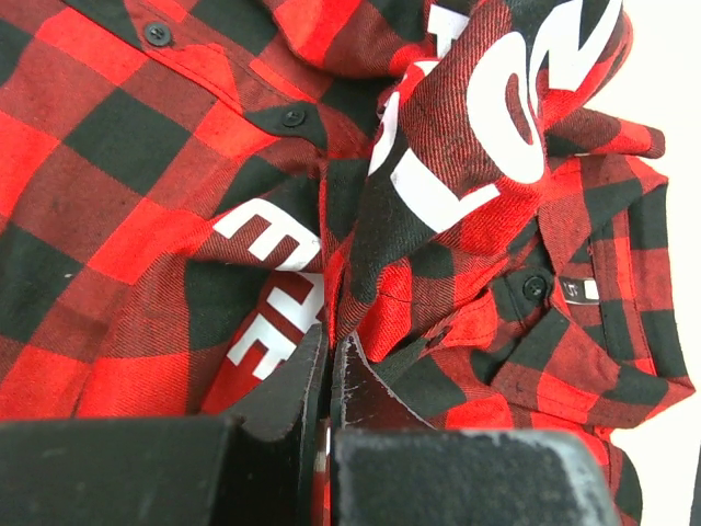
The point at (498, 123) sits 105 mm from the camera.
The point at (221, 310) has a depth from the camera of 170 mm.
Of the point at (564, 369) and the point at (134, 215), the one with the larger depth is the point at (564, 369).
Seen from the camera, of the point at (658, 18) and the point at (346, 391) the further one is the point at (658, 18).
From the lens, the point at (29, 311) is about 175 mm away.
